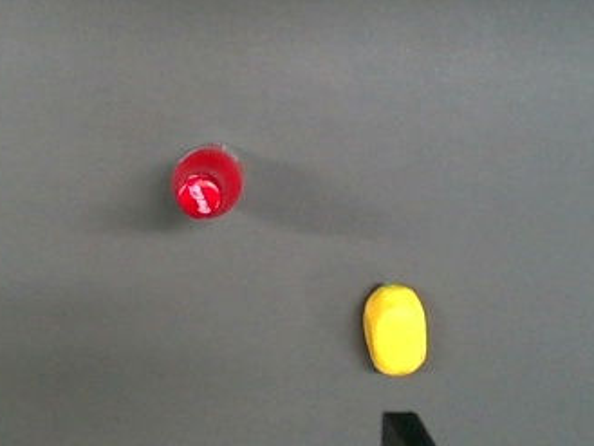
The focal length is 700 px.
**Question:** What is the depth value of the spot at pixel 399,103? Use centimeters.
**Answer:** 61.6 centimeters.

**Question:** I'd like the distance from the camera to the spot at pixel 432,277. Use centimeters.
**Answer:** 64.3 centimeters or so.

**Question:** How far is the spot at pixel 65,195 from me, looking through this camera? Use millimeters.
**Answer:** It's 604 millimeters away.

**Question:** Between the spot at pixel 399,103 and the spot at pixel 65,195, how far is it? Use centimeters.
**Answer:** Just about 30.6 centimeters.

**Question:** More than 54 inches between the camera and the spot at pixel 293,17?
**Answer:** no

